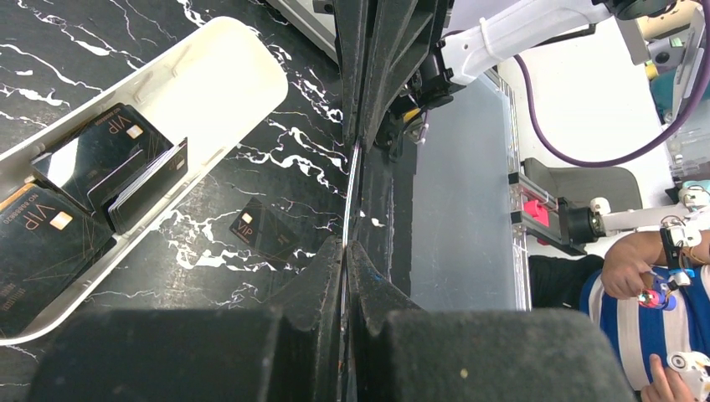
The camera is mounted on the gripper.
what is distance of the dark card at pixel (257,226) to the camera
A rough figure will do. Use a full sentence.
The range from the camera to the dark card at pixel (257,226) is 0.43 m.
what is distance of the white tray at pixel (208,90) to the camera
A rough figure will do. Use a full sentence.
The range from the camera to the white tray at pixel (208,90) is 0.43 m.
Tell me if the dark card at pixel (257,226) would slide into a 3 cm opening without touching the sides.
no
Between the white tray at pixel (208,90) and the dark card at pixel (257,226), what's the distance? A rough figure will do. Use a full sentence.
The direct distance between the white tray at pixel (208,90) and the dark card at pixel (257,226) works out to 0.17 m.
